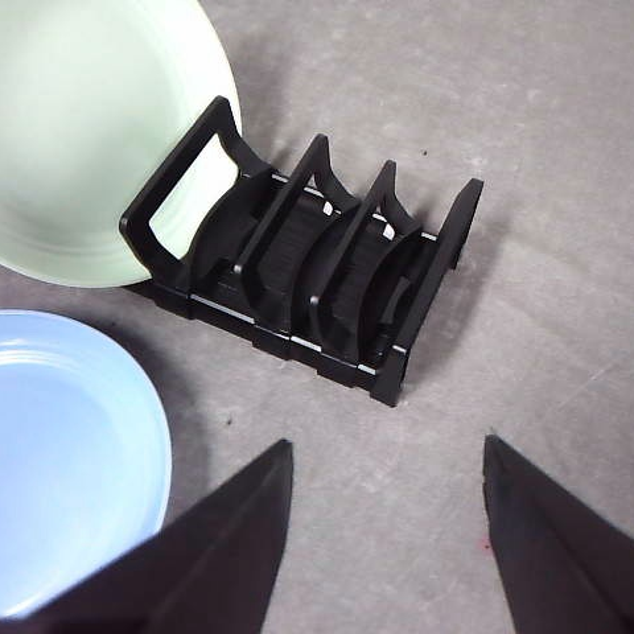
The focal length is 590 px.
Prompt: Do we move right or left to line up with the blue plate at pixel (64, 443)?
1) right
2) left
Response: 2

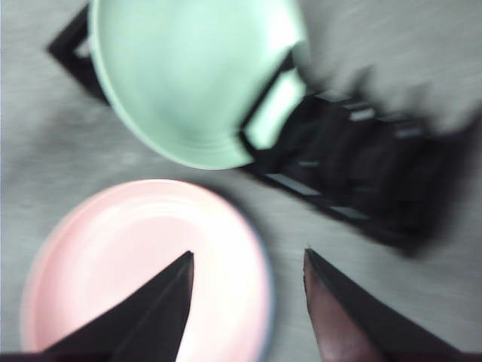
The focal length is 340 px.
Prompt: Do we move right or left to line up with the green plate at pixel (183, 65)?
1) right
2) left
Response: 2

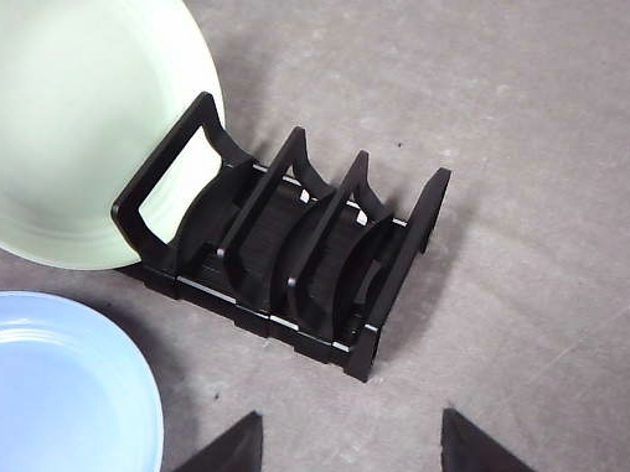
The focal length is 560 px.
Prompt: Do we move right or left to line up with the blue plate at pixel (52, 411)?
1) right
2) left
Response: 2

